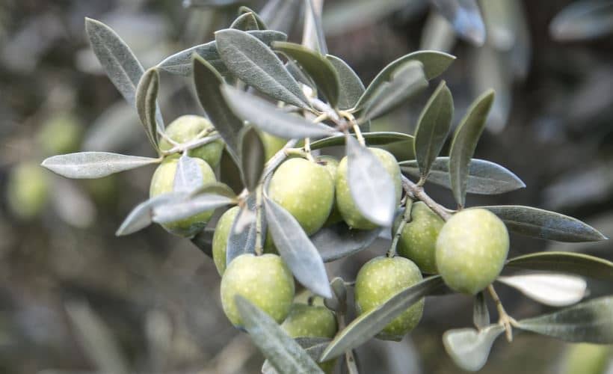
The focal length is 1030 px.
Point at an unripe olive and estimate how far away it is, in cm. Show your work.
Location: (385, 288)
Edges: (377, 257), (401, 338)
Size in the image = sqrt((401 - 377)^2 + (338 - 257)^2) = 84 px
Physical size ≈ 2.3 cm
Distance = focal length * physical size / size in the image = 1030 * 2.3 / 84 = 28.2 cm
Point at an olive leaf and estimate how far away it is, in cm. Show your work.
Location: (211, 54)
Edges: (158, 67), (285, 34)
Size in the image = sqrt((285 - 158)^2 + (67 - 34)^2) = 131 px
Physical size ≈ 3.9 cm
Distance = focal length * physical size / size in the image = 1030 * 3.9 / 131 = 30.7 cm
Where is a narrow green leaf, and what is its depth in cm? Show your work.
Location: (380, 317)
Edges: (320, 359), (439, 275)
Size in the image = sqrt((439 - 320)^2 + (359 - 275)^2) = 146 px
Physical size ≈ 3.8 cm
Distance = focal length * physical size / size in the image = 1030 * 3.8 / 146 = 26.8 cm
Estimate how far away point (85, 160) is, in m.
0.302
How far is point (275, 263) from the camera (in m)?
0.274
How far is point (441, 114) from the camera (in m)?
0.283
